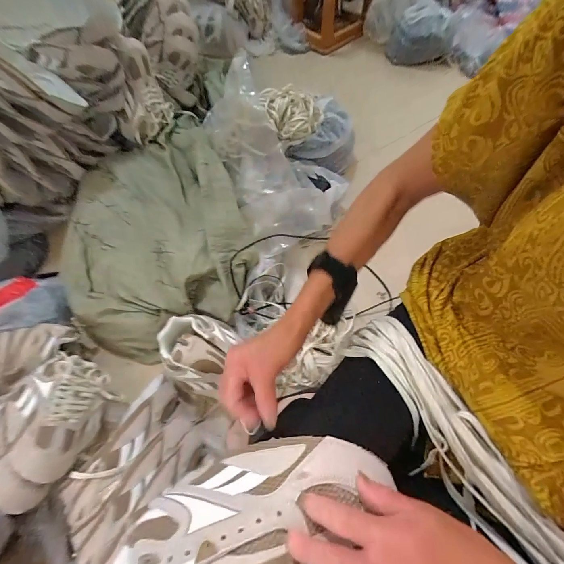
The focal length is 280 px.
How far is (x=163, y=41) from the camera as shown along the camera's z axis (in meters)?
0.836

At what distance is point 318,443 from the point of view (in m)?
0.254

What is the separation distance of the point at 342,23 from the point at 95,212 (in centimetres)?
134.6

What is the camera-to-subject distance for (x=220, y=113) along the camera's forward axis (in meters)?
0.871

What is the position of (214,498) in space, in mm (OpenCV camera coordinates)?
(-57, 181, 237)

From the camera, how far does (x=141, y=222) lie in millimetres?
756

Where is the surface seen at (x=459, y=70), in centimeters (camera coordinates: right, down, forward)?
(71.8, -85.5, 114.6)

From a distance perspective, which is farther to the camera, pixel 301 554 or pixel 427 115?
pixel 427 115

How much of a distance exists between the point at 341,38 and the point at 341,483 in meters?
1.665

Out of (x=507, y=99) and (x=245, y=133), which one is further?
(x=245, y=133)

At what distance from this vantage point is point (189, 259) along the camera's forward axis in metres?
0.675

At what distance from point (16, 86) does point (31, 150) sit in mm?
178

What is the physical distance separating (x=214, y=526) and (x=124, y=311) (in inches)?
22.21

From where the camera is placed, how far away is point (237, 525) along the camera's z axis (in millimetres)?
216

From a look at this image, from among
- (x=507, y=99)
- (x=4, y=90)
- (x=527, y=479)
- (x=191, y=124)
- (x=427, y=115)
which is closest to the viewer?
(x=507, y=99)

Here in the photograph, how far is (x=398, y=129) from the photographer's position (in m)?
0.971

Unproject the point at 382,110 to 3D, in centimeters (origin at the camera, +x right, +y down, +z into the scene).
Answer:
(33.3, -56.8, 94.2)

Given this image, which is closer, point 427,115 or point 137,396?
point 137,396

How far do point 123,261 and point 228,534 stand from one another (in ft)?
2.205

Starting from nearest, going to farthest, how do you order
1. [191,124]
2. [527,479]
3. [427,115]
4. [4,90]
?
[527,479]
[4,90]
[191,124]
[427,115]

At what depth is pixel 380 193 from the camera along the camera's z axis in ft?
1.027

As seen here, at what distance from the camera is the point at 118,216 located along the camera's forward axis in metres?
0.756

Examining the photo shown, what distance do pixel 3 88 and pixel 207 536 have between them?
875 millimetres
